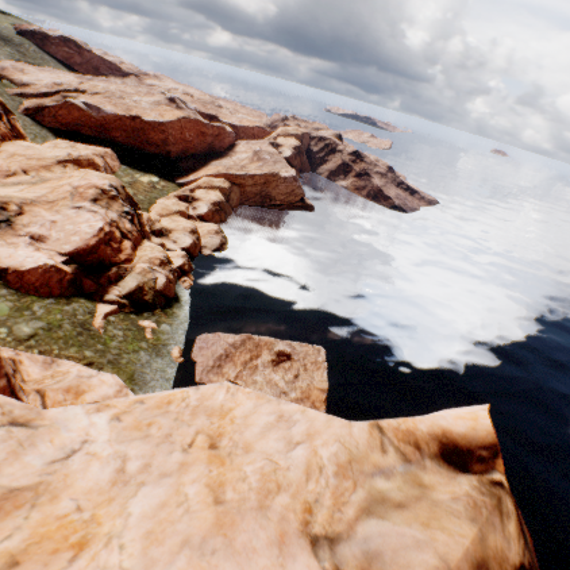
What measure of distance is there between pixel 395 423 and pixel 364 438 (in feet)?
4.16

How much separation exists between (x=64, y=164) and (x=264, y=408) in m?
57.2

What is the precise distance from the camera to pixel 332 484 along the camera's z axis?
10.7 m

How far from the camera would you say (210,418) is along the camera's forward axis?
11.8 meters

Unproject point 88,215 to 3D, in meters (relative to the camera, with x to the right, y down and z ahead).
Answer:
(-20.04, -7.33, 44.62)

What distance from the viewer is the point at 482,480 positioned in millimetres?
12259

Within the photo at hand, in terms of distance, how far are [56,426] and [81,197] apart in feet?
138

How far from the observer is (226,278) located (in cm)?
5652

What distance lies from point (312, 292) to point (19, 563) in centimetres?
5242

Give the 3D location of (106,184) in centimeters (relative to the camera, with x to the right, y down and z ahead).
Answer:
(-2045, -1175, 4949)

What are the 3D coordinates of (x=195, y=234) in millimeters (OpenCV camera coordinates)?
(-12257, -7237, 59700)

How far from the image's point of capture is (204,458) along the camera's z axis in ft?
34.9

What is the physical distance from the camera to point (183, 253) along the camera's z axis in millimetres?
54849

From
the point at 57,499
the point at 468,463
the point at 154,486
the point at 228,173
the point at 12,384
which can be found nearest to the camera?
the point at 57,499

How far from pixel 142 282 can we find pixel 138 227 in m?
9.12

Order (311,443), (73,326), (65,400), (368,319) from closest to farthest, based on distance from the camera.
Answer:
1. (311,443)
2. (65,400)
3. (73,326)
4. (368,319)

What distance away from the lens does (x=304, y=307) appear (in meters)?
55.2

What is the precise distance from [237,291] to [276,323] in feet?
23.8

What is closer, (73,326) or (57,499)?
(57,499)

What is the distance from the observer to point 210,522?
9.22 metres

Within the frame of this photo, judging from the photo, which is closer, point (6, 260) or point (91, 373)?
point (91, 373)

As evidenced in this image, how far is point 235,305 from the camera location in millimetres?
51763

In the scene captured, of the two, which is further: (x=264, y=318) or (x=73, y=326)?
(x=264, y=318)
